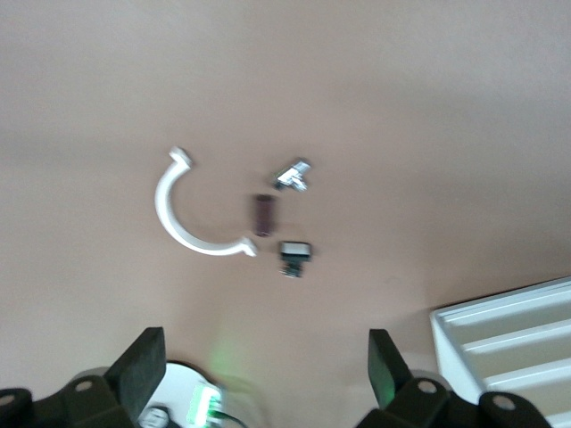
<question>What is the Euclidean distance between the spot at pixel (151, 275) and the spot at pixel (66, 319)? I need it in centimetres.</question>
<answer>I'd say 20.3 cm.</answer>
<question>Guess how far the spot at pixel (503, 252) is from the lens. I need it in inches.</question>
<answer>23.2 in, roughly.</answer>
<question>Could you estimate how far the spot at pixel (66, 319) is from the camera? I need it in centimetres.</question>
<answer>Somewhere near 64.3 cm.</answer>
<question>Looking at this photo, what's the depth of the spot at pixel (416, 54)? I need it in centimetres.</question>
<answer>The depth is 45.0 cm.</answer>
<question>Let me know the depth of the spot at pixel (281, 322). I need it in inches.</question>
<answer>The depth is 25.6 in.</answer>
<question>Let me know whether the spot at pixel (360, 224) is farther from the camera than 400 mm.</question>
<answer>yes</answer>
